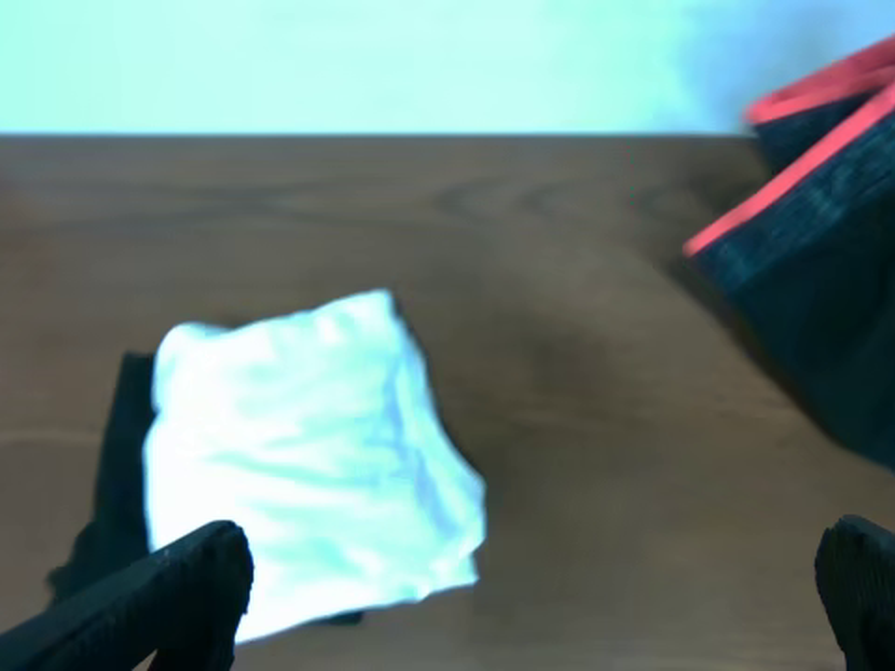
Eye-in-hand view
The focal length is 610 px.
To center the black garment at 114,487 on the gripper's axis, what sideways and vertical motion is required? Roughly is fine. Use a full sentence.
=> It's 278 mm left and 192 mm down in the gripper's frame.
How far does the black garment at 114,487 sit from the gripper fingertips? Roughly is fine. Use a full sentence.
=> The black garment at 114,487 lies roughly 414 mm from the fingertips.
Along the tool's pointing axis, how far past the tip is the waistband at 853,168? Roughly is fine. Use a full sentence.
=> Depth-wise, along the approach, the waistband at 853,168 lies in front of the fingers by 236 mm.
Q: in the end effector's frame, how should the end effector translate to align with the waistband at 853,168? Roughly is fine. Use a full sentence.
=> You point straight at the waistband at 853,168 after moving 158 mm right and 15 mm up.
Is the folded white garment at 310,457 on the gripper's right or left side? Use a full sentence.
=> In the photo, the folded white garment at 310,457 is found to the left of the gripper.
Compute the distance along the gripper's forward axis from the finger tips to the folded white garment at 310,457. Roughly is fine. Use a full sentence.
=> Measured along the approach axis, the fingertips are short of the folded white garment at 310,457 by 251 mm.
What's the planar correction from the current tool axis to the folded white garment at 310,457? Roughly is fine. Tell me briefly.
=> You'd move 149 mm left and 176 mm down.
